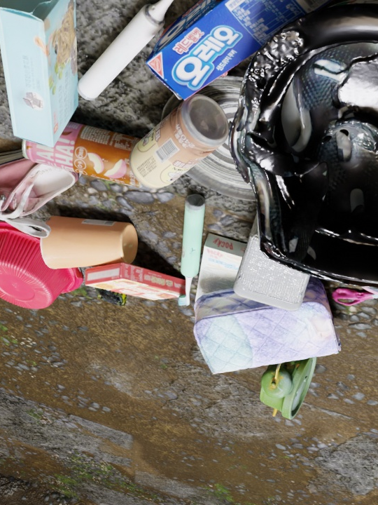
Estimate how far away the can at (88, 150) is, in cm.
76.2
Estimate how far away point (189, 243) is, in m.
0.88
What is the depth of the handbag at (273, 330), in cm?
91.1
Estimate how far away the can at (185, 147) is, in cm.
67.9
